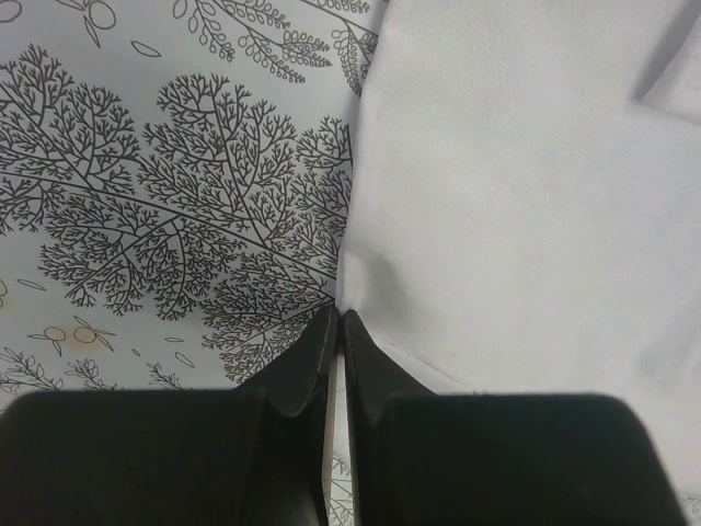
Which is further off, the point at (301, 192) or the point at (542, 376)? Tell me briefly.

The point at (542, 376), I'd say.

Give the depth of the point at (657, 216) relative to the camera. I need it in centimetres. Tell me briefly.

It's roughly 14.3 centimeters from the lens.

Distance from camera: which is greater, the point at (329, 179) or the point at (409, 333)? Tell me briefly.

The point at (409, 333) is more distant.

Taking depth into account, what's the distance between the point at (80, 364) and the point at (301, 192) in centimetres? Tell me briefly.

Approximately 9.9 centimeters.

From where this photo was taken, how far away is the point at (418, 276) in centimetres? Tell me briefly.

It's about 14.2 centimeters away.

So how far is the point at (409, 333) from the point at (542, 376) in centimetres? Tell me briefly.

Best guess: 6.5 centimeters.

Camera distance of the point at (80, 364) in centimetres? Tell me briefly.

Its depth is about 14.8 centimeters.

